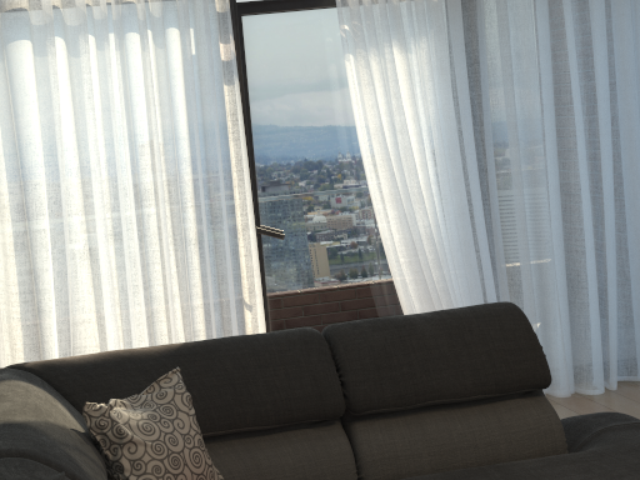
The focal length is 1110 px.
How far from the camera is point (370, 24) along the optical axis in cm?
485

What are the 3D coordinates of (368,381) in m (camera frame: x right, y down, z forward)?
(0.14, 0.42, 3.29)

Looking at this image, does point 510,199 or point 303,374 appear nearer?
point 303,374

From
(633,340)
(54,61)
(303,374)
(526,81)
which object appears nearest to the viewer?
(303,374)

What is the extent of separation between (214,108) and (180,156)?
0.30 metres

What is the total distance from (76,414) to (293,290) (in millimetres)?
2458

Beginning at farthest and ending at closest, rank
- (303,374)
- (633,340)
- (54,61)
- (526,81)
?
(633,340) > (526,81) > (54,61) > (303,374)

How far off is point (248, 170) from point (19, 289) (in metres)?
1.10

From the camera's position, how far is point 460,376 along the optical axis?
11.0 ft

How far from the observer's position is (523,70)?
16.8 feet

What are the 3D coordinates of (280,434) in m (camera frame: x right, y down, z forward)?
(-0.12, 0.56, 3.25)

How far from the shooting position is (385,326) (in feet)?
11.3

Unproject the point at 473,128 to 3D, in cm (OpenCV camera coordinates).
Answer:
(69, -50, 503)

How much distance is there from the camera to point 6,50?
461cm

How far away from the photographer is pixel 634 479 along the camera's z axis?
293 centimetres

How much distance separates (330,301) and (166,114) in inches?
51.5

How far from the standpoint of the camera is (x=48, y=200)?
4611mm

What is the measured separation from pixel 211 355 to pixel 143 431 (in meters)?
0.44

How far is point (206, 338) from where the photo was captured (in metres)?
4.83

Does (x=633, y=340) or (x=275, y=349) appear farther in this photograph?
(x=633, y=340)

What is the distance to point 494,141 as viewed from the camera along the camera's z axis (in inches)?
205

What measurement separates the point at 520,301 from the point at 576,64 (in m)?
1.12
